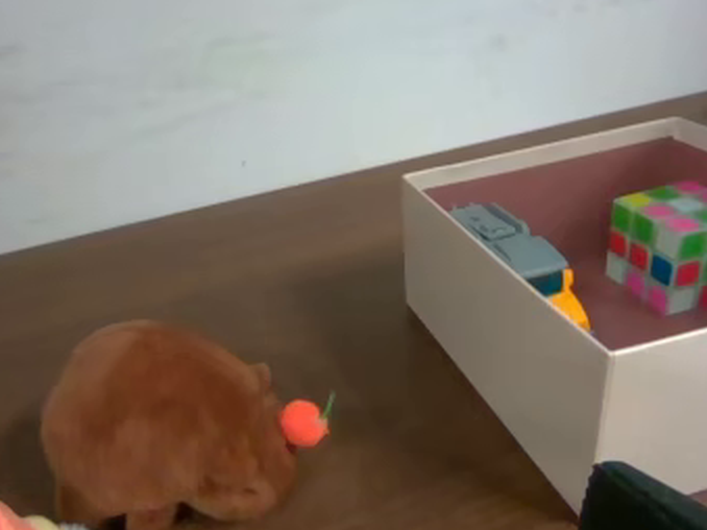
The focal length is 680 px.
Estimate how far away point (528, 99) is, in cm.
68.3
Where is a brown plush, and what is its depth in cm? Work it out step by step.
Pixel: (161, 414)
Endpoints: (45, 446), (279, 404)
Size in the image = sqrt((279 - 45)^2 + (446 - 404)^2) = 238 px
Physical size ≈ 10.4 cm
Depth = focal length * physical size / size in the image = 680 * 10.4 / 238 = 29.7 cm
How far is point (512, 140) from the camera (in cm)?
68.2
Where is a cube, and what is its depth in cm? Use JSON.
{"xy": [685, 230], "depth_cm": 37.7}
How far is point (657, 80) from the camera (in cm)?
71.4
